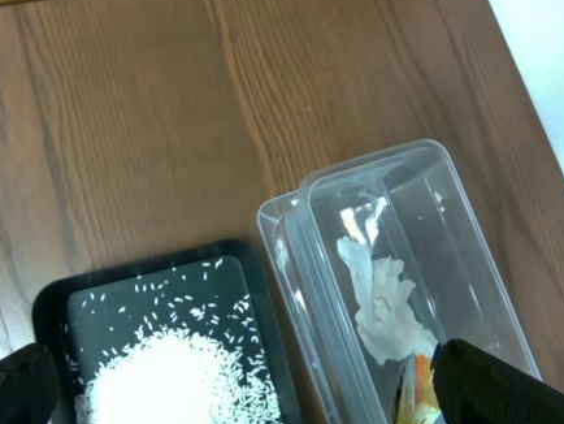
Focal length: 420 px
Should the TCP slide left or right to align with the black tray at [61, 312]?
left

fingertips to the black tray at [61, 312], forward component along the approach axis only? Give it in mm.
215

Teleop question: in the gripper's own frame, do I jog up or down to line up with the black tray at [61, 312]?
down

